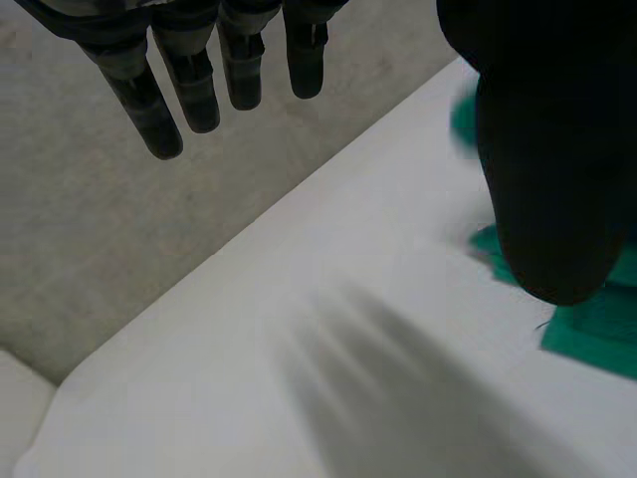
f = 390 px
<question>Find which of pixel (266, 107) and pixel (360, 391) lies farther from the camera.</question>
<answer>pixel (266, 107)</answer>
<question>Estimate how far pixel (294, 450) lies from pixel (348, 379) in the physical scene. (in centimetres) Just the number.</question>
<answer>5.4</answer>
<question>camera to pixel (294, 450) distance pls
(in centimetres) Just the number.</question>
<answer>23.8</answer>
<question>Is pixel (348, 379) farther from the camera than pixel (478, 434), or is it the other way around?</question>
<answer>pixel (348, 379)</answer>
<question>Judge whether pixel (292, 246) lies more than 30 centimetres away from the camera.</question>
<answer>Yep.</answer>
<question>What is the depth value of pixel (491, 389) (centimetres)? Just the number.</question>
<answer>19.5</answer>
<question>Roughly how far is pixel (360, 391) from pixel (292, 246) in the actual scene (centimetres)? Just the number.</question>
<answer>26.3</answer>
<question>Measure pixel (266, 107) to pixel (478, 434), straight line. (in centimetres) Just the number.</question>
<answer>58.9</answer>
